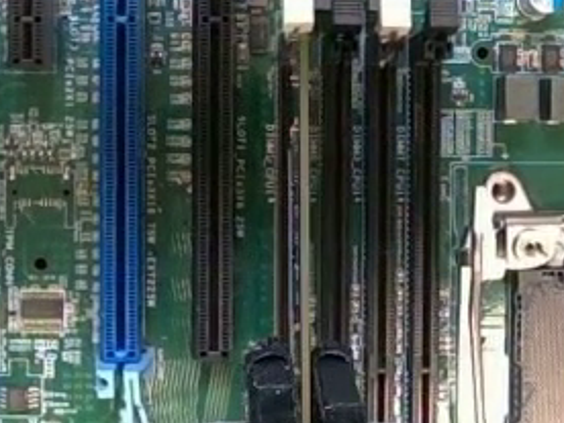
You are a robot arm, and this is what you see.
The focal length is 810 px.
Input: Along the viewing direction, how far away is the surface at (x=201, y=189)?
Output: It's about 182 mm away.
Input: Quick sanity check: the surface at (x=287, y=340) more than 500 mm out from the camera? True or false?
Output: false
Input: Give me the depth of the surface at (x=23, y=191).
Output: Approximately 183 mm.
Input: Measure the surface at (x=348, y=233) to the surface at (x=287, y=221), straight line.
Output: That's roughly 14 mm.
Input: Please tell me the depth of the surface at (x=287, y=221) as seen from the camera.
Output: About 187 mm from the camera.
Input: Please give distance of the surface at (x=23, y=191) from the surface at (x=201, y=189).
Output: Somewhere around 41 mm.
